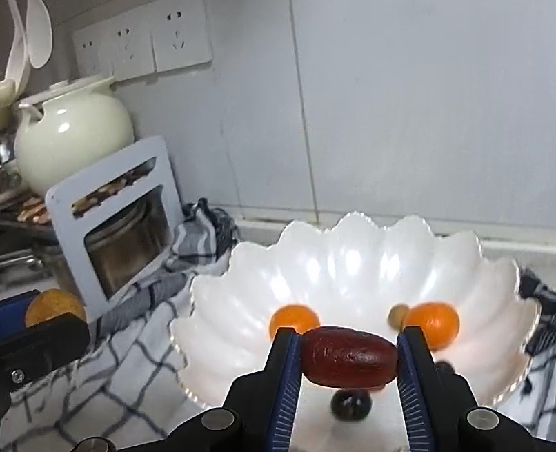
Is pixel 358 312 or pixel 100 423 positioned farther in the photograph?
pixel 358 312

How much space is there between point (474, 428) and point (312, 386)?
0.888 ft

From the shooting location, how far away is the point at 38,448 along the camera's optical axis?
29.3 cm

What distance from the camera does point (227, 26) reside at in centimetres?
43.1

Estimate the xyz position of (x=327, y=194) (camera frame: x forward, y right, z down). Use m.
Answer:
(0.471, 0.055, -0.035)

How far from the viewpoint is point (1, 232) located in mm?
642

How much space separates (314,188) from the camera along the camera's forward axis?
0.476m

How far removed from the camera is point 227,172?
52.3cm

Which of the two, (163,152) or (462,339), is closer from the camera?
(462,339)

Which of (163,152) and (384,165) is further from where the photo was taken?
(163,152)

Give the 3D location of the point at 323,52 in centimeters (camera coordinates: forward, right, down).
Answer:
(39.6, 4.1, -17.2)

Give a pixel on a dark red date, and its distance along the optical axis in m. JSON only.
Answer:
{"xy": [350, 357], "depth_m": 0.114}

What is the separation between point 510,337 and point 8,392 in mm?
309

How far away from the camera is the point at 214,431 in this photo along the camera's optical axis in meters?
0.077

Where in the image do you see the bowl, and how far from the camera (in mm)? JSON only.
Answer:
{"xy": [343, 261], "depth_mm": 427}

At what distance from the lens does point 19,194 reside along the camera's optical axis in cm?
52.3

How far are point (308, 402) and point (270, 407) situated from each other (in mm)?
244

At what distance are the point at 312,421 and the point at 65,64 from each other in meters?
0.612

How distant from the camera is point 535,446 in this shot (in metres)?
0.061
